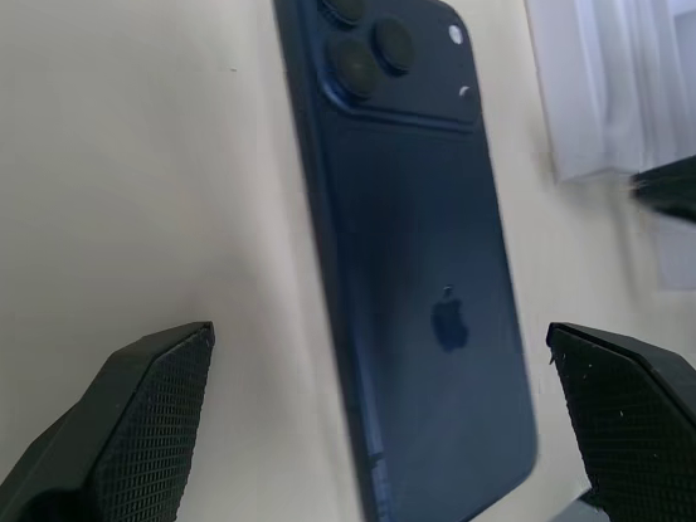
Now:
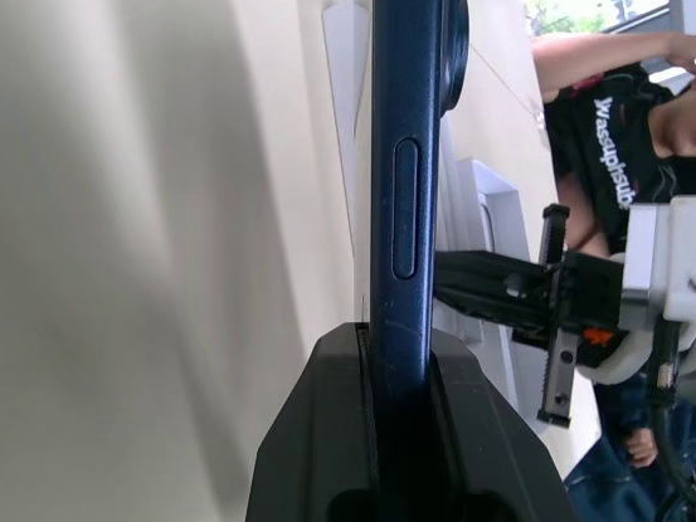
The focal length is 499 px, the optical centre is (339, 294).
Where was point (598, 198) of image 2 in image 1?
out of view
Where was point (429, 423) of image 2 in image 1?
on the gripper
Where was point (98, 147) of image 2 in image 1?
out of view
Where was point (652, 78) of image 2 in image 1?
out of view
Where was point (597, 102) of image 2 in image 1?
out of view
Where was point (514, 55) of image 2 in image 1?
out of view
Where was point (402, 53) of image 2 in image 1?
moved
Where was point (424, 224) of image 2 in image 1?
moved
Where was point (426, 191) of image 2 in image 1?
moved
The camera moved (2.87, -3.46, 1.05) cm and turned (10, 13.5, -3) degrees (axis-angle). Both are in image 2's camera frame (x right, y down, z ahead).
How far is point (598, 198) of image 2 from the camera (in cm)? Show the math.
Match in image 1: out of view, so can't triangulate
Depth by eye ≈ 94.4 cm
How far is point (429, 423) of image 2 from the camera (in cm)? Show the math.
Match in image 1: it moves with the camera, so can't triangulate
Depth by eye ≈ 7.1 cm
